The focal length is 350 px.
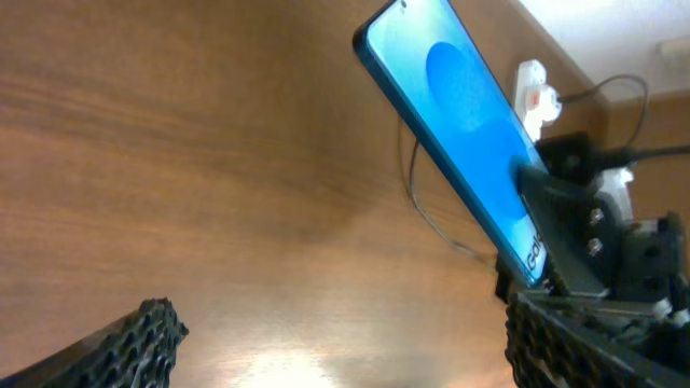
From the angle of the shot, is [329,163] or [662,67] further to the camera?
[662,67]

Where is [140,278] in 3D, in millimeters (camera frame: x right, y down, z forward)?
(-159, 65, 269)

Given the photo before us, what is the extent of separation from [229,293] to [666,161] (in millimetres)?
999

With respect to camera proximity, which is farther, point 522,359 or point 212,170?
point 212,170

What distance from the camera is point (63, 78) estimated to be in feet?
0.787

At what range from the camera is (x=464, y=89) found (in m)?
0.172

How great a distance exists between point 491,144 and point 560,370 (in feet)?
0.408

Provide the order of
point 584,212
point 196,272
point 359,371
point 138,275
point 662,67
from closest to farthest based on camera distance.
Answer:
1. point 584,212
2. point 138,275
3. point 196,272
4. point 359,371
5. point 662,67

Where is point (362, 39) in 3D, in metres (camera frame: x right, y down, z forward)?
(0.007, -0.061, 0.136)

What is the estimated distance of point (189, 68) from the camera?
289 millimetres

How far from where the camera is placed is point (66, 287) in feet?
0.791

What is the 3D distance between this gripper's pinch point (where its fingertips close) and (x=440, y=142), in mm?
92

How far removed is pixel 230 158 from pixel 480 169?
220 mm

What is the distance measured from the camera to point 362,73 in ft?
1.321

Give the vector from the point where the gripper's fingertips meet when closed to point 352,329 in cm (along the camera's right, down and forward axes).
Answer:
(0.8, 11.8, 29.9)

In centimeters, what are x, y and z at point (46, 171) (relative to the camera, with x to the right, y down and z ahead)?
(-20.3, -1.5, 23.5)

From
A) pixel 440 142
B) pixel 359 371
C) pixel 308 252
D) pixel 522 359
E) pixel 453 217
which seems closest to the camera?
pixel 522 359

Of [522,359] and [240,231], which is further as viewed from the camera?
[240,231]

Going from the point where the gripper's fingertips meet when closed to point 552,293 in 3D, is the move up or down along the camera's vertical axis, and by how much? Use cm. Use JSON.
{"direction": "down", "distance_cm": 2.6}

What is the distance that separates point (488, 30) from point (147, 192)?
0.550 m

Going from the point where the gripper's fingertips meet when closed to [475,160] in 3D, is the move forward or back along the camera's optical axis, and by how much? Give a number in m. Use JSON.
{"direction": "forward", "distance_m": 0.074}

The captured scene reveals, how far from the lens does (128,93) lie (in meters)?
0.263

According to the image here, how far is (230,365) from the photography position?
31.1 centimetres

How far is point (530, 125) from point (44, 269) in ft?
2.154

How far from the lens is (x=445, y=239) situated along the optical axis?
496mm

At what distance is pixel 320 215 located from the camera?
0.368 meters

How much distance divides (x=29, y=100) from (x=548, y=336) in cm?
31.1
